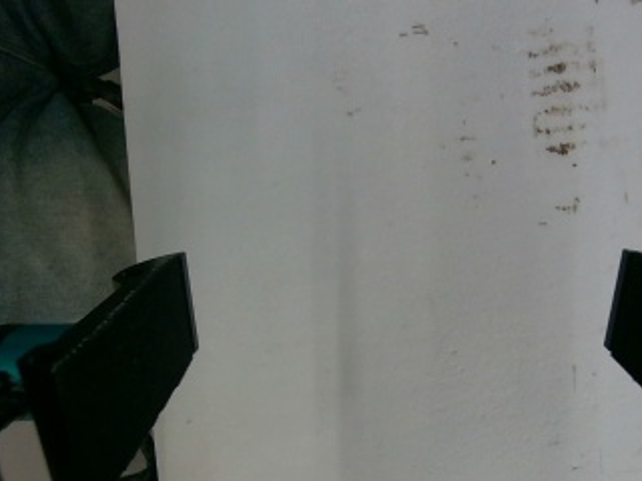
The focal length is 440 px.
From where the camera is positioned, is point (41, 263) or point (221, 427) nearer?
point (221, 427)

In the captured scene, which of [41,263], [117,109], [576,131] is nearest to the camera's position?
[576,131]

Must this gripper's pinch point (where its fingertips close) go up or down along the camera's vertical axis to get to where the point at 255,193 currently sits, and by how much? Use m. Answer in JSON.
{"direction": "up", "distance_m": 0.032}

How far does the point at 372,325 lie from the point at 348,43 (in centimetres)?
15.5

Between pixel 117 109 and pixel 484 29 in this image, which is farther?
pixel 117 109

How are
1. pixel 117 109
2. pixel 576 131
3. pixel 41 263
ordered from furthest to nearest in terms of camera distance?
pixel 117 109, pixel 41 263, pixel 576 131

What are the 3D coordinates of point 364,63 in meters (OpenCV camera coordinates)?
(0.024, -0.097, 0.237)

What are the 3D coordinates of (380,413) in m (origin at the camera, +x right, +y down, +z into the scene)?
(0.033, 0.095, 0.237)

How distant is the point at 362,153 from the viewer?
0.778 ft

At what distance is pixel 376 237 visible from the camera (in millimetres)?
237

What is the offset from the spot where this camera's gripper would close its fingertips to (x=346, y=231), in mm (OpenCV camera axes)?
(-3, -11, 126)

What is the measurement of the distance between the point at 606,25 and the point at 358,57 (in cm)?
14.2

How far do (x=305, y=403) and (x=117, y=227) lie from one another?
7.28 inches

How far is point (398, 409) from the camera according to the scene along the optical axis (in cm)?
23.7

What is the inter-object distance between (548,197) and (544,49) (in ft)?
0.273

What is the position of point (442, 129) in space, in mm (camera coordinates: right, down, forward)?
(67, -61, 236)

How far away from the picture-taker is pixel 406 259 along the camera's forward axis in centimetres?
23.6

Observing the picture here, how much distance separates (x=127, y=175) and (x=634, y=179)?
32.9cm

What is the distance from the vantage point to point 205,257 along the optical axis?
24.0 centimetres

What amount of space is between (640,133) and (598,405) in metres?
0.157

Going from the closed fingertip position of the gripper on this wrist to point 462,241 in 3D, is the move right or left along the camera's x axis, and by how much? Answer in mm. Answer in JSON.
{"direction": "right", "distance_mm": 61}

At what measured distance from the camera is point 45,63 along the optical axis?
35.3cm

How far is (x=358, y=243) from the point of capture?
0.778ft

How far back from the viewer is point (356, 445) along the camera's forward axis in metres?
0.238

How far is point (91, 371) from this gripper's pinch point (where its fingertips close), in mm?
69

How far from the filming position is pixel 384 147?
9.32 inches
